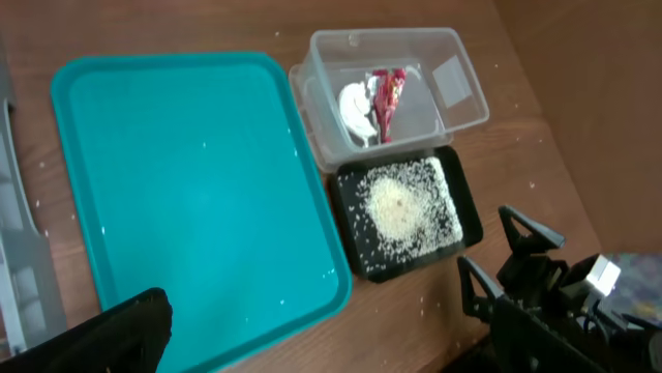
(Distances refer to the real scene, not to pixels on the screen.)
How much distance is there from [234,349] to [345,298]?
0.165 metres

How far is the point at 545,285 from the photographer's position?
386 millimetres

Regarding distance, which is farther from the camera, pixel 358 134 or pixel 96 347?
pixel 358 134

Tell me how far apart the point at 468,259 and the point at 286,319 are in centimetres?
25.2

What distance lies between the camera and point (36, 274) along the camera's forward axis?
0.322m

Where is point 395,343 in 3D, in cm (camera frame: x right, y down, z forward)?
(9.9, 24.5, 52.7)

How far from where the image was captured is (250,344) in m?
0.428

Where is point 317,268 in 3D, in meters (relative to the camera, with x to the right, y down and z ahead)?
(-0.023, 0.120, 0.498)

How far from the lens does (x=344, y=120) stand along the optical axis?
54.9 cm

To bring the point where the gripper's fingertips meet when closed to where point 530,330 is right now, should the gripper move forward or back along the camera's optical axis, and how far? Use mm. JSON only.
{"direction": "back", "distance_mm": 18}

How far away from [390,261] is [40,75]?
0.540m

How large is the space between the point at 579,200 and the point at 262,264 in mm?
845

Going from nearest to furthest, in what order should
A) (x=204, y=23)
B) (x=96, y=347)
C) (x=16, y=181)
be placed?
1. (x=96, y=347)
2. (x=16, y=181)
3. (x=204, y=23)

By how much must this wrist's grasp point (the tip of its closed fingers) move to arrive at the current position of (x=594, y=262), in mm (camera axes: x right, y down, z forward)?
(275, 45, 252)

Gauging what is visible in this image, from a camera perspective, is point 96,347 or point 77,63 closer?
point 96,347

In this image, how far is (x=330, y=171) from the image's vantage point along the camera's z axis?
54.5cm

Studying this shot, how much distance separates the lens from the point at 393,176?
23.67 inches

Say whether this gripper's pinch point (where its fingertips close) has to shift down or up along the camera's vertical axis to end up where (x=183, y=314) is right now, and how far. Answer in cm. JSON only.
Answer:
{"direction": "down", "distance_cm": 12.1}

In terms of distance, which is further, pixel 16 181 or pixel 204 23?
pixel 204 23

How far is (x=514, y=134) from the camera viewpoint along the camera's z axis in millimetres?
803

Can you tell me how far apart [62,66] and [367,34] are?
0.408 m

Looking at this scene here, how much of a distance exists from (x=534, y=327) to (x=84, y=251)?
448mm

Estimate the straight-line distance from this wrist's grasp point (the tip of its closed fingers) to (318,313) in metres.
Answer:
0.409

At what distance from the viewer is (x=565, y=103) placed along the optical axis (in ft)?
2.750

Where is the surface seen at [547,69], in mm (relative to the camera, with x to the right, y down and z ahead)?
(551, -301, 852)

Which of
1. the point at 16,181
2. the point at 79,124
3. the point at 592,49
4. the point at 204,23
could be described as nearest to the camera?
the point at 16,181

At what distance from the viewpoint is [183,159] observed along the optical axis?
449mm
